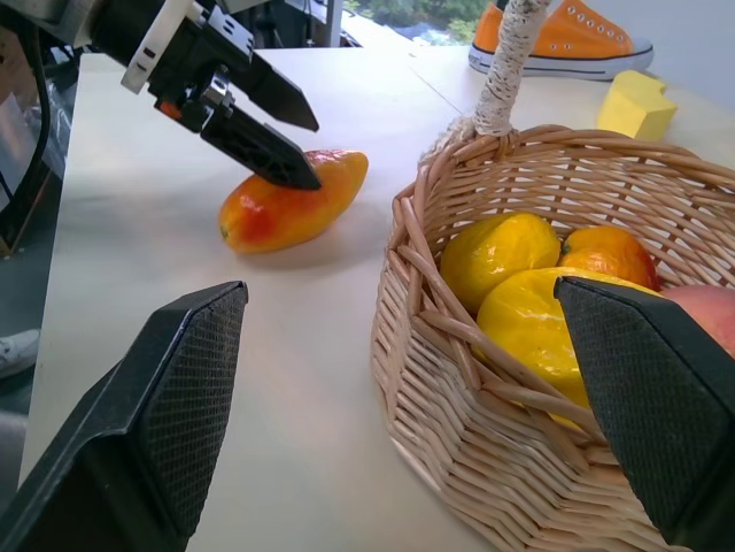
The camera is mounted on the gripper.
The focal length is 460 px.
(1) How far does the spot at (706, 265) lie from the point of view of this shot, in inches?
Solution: 9.5 inches
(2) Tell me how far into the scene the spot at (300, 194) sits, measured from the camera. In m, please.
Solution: 0.286 meters
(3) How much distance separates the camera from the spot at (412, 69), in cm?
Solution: 61.1 centimeters
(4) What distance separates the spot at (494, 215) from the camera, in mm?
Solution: 277 millimeters
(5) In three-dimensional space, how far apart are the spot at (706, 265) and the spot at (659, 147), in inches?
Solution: 2.7 inches
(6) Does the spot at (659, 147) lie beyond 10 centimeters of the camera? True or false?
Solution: True
